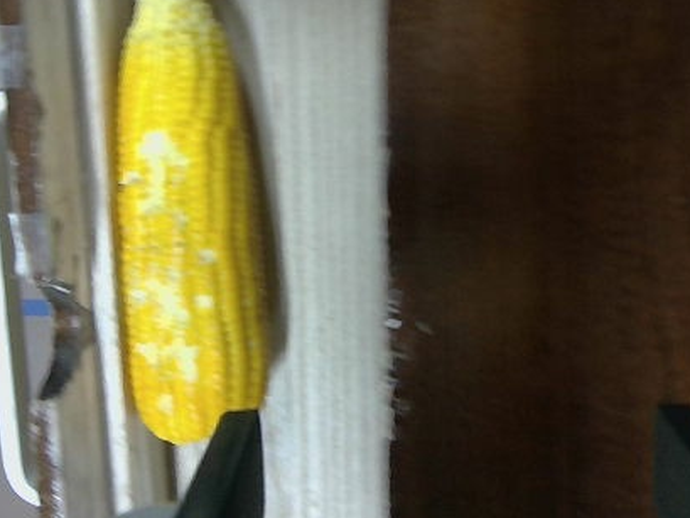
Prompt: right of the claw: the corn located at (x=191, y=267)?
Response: No

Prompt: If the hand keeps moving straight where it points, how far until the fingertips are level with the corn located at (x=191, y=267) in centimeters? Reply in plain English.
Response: The along-axis distance from the fingertips to the corn located at (x=191, y=267) works out to 11.4cm.

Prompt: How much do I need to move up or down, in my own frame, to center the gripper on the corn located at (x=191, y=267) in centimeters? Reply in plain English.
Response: Relative to where the jaws point in the wrist view, the corn located at (x=191, y=267) is 0.6cm up.

